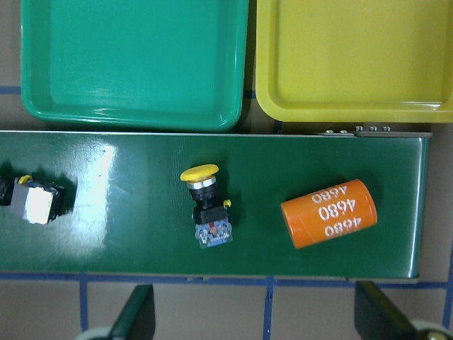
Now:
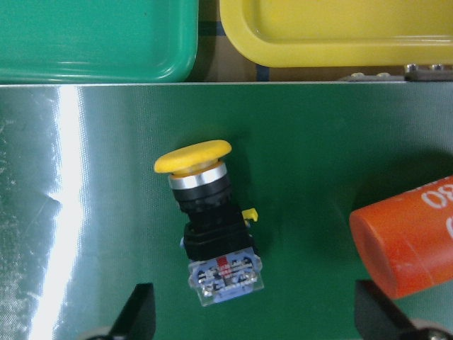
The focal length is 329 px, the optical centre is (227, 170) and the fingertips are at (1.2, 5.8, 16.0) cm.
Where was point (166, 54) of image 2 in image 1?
[222, 110]
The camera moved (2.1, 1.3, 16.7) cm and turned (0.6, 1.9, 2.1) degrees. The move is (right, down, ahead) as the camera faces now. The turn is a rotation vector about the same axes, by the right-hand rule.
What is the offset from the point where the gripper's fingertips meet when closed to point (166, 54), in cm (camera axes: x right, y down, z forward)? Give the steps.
Match in image 1: (222, 110)
Lens distortion: small
Corrected for the turn = (222, 110) rotated by (-0.6, -1.9, -2.1) degrees = (209, 114)
Parallax in y = 114 − 54 = 60 px
Pixels from centre = 114 − 170 = -56 px
Depth = (focal length × move down − pixels from centre × move ahead) ÷ parallax = (329 × 1.3 − (-56) × 16.7) ÷ 60 = (427.7 − (-935.2)) ÷ 60 = 1362.9 ÷ 60 = 22.7 cm
Right of the camera = (x − centre x) × depth ÷ focal length = (166 − 227) × 22.7 ÷ 329 = -4.2 cm
Down from the camera = (y − centre y) × depth ÷ focal length = (54 − 170) × 22.7 ÷ 329 = -8.0 cm
From the fingertips = (right, down, depth) − fingertips = (-4.2, -8.0, 22.7) − (1.2, 5.8, 16.0) = (-5.4, -13.8, 6.7) cm
Between the fingers? no
